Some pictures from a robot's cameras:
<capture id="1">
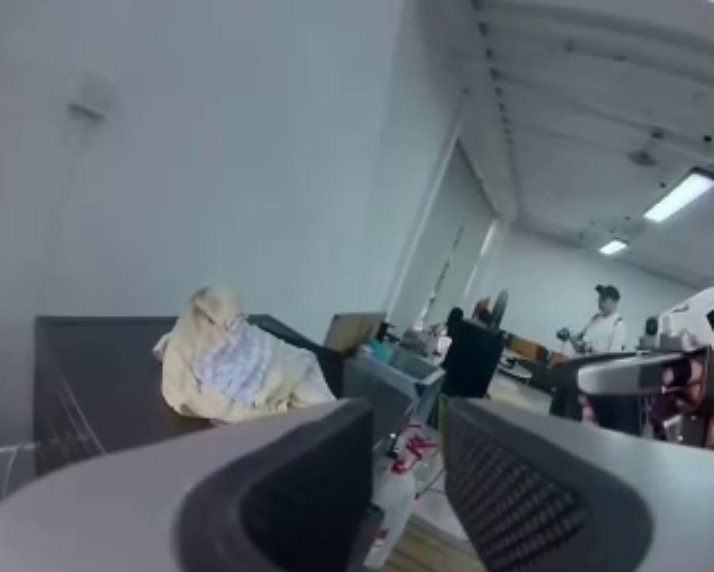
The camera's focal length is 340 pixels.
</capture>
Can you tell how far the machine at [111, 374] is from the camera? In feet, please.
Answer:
About 1.5 feet
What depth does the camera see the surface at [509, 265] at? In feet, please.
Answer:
About 16.3 feet
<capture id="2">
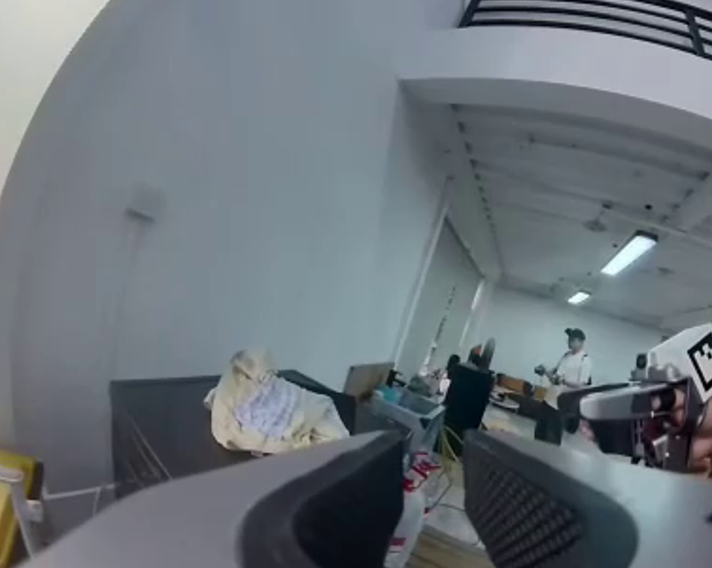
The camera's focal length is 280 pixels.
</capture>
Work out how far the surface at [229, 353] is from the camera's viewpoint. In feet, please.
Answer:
About 3.6 feet
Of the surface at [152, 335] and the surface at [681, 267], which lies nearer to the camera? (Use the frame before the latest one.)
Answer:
The surface at [152, 335]
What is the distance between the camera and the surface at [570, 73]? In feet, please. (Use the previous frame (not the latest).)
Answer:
About 5.5 feet
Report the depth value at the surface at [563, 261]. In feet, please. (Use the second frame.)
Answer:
About 11.5 feet
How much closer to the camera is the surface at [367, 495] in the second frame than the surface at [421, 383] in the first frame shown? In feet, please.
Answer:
5.8 feet
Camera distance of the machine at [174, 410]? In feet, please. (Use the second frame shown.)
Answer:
About 1.8 feet
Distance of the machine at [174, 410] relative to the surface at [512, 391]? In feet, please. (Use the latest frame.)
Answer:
About 16.9 feet
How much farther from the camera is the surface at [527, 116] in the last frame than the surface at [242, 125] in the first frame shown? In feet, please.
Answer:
1.9 feet
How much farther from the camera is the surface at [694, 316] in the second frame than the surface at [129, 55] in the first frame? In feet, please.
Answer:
6.1 feet
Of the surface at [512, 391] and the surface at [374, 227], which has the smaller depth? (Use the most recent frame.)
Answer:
The surface at [374, 227]
